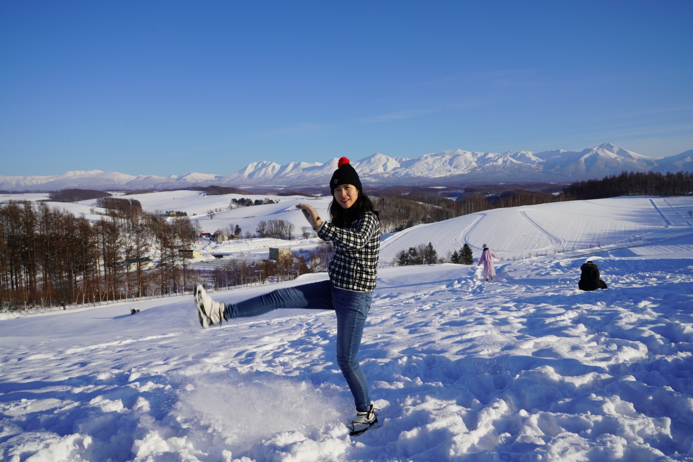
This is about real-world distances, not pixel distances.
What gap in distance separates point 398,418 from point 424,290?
33.9 ft

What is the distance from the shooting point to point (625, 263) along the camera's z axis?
1429cm

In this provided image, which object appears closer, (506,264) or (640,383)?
(640,383)

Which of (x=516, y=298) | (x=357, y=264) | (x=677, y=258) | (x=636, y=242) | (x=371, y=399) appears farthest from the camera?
(x=636, y=242)

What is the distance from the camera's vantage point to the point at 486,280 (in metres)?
14.0

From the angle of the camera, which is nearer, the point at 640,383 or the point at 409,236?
the point at 640,383

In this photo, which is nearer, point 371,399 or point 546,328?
point 371,399

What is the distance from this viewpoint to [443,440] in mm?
2664

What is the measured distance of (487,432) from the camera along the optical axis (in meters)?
2.72

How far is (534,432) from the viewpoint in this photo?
267cm

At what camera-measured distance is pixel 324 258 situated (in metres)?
61.7

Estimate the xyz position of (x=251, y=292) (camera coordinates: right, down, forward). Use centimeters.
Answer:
(-499, 324, 1848)

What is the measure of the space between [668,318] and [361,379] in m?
4.99

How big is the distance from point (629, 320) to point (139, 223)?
83122 mm

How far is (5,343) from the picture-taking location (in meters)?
9.75

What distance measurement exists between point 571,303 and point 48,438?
8.08 metres

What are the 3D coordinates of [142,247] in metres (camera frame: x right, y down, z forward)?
(-20.53, 1.66, 35.31)

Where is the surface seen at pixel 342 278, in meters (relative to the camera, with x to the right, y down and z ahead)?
(-0.03, 0.37, 2.77)

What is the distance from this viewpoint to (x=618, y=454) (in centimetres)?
230

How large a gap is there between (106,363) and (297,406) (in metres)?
4.30

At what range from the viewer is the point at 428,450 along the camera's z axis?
255 centimetres

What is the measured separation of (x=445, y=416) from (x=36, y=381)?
17.5ft

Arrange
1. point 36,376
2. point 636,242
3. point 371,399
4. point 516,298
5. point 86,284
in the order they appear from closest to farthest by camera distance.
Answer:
point 371,399, point 36,376, point 516,298, point 86,284, point 636,242
